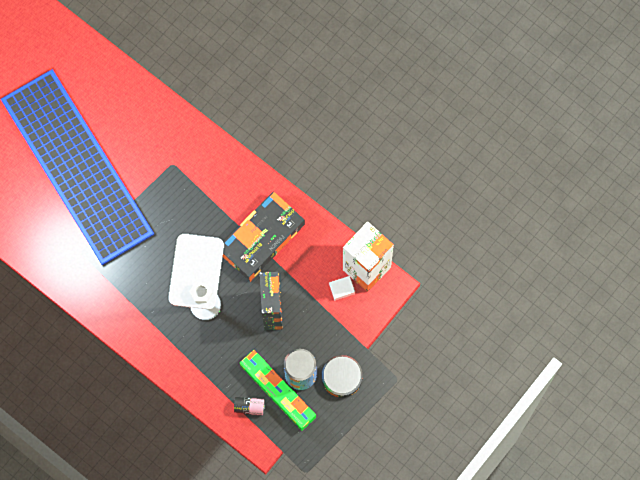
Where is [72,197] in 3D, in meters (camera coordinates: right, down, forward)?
(-0.530, -0.091, 4.425)

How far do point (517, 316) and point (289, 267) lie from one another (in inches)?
41.65

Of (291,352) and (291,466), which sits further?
(291,466)

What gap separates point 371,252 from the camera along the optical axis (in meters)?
4.198

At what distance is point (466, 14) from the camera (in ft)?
17.977

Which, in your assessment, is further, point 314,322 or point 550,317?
point 550,317

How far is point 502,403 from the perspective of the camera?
522.8 centimetres

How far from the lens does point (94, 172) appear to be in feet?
14.550

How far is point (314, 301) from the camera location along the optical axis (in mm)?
4381

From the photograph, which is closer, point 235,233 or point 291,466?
point 235,233

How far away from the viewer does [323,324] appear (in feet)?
14.334

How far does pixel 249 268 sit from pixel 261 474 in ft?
3.243

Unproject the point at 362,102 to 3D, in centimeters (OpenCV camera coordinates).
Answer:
(11.1, -36.1, 542.2)

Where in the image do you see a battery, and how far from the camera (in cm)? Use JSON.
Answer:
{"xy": [249, 406], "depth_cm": 429.5}

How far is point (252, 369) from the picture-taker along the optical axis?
4307 mm

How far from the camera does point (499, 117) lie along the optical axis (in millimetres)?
5410

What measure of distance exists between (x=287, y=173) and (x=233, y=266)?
1.012 metres

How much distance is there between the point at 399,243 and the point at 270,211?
39.33 inches
